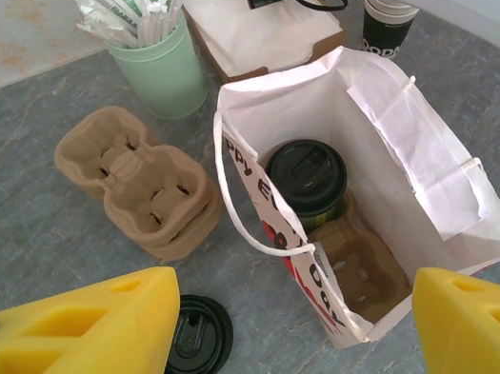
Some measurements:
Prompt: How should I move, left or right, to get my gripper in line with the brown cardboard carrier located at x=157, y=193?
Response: Left!

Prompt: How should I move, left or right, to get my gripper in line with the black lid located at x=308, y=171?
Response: Right!

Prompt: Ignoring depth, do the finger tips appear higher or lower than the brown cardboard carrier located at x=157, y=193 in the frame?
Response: The finger tips are lower in the frame.

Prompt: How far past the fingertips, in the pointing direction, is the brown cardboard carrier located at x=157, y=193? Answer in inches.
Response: Approximately 12.2 in.

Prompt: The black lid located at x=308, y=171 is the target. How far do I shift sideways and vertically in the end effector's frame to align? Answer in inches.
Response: Aligning the claw with the black lid located at x=308, y=171 in the gripper frame takes 0.5 in to the right and 4.9 in down.

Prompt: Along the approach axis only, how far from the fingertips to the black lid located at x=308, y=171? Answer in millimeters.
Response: 275 mm ahead.

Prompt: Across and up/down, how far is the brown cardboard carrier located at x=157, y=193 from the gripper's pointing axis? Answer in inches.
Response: You'd move 6.5 in to the left and 6.9 in down.

